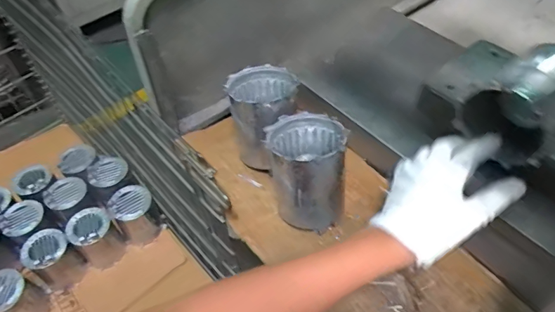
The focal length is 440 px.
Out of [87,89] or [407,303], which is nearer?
[407,303]

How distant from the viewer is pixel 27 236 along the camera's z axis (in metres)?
0.901

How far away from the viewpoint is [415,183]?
44.8 cm

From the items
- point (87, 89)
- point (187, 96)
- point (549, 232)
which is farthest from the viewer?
point (87, 89)

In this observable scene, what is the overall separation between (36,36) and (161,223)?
59.4 centimetres

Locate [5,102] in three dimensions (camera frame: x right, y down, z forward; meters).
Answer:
(-1.022, -0.199, 1.642)

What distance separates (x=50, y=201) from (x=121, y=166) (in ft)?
0.533

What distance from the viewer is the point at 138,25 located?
1.746 feet

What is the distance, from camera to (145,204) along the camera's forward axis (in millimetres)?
922

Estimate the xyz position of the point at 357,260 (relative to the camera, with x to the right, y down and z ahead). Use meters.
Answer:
(0.076, 0.099, 0.413)

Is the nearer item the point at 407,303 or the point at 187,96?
the point at 407,303

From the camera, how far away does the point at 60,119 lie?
1.472m

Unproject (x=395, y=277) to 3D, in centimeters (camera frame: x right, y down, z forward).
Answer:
(13.7, 14.2, 51.0)

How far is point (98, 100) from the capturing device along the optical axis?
4.629 ft

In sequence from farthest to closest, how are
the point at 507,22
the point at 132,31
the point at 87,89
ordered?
the point at 87,89 → the point at 507,22 → the point at 132,31

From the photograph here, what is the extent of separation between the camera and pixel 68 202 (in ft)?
3.109

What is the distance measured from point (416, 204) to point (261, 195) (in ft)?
0.754

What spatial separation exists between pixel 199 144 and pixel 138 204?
33.6 cm

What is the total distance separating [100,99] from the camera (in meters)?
1.402

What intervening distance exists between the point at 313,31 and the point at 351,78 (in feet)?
0.671

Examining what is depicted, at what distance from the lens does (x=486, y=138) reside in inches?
17.22

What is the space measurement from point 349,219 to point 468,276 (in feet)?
0.505

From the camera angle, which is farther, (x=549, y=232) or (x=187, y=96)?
(x=187, y=96)
